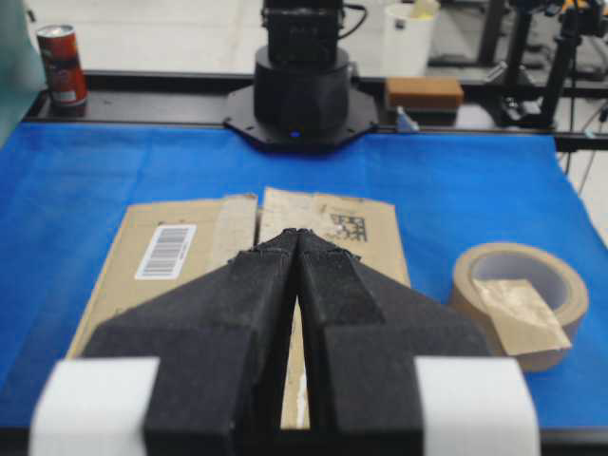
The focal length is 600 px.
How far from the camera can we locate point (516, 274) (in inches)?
21.03

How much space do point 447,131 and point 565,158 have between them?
0.17 m

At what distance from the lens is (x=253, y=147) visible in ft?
2.65

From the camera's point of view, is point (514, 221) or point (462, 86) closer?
point (514, 221)

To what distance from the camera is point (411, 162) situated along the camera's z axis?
30.54 inches

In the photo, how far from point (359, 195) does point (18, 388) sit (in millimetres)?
412

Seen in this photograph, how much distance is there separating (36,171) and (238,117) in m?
0.28

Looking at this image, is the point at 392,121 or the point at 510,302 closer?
the point at 510,302

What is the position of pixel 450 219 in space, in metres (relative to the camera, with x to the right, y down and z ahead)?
(0.172, -0.004, 0.663)

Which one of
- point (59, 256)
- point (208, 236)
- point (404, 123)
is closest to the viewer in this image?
point (208, 236)

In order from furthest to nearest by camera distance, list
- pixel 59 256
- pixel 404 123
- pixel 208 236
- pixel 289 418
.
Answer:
pixel 404 123 > pixel 59 256 > pixel 208 236 > pixel 289 418

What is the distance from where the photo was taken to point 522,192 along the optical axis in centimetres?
71.6

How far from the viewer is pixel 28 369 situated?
46.9 centimetres

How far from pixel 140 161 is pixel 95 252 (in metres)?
0.20

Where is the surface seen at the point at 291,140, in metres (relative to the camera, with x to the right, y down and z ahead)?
(-0.004, -0.109, 0.786)

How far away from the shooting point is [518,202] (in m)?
0.70

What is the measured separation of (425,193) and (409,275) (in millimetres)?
164

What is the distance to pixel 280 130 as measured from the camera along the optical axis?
811mm

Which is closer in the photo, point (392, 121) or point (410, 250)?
point (410, 250)

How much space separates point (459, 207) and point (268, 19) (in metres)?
0.34

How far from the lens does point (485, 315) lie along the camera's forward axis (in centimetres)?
46.2

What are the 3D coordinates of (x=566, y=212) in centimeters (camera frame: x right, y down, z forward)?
(30.8, -1.3, 68.1)

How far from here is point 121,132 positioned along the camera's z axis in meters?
0.84
